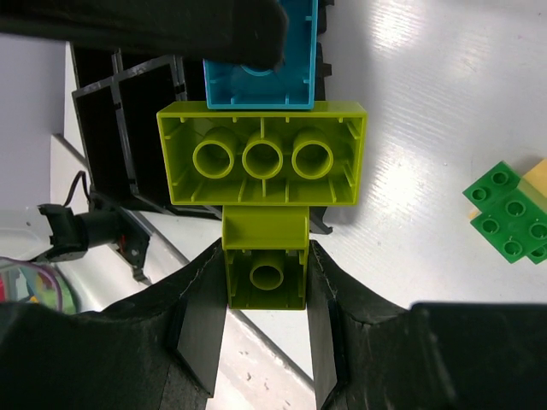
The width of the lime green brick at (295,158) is 33 millimeters.
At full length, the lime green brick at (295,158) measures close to 68 millimeters.
